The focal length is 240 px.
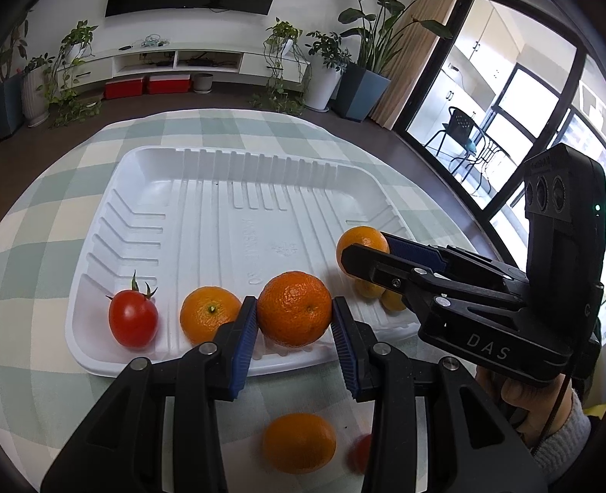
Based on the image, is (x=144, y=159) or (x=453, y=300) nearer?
(x=453, y=300)

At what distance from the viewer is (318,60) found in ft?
4.990

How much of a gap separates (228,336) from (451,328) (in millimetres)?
83

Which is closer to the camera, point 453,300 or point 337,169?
point 453,300

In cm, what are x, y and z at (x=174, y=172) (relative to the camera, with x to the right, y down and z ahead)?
(-13.0, -7.5, 20.6)

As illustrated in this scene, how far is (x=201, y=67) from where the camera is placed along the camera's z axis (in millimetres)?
1290

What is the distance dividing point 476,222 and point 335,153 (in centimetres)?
222.9

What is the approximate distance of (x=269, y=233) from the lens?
0.209m

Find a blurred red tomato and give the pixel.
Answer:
(359, 452)

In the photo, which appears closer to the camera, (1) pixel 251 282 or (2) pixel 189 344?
(2) pixel 189 344

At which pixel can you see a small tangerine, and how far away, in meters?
(209, 314), 0.117 meters

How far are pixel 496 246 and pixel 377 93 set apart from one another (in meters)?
1.844

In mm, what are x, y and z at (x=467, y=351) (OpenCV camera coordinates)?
(64, 41, 69)

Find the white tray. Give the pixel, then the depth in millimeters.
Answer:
[225,213], 207 millimeters

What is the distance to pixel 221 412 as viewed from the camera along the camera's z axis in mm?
111

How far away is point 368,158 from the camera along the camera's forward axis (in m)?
0.392

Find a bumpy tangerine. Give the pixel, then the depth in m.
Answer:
(295,307), 0.095 m

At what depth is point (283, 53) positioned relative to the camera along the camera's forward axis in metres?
1.346

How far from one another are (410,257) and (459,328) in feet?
0.286

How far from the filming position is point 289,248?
20.7 cm

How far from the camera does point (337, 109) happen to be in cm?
203.7
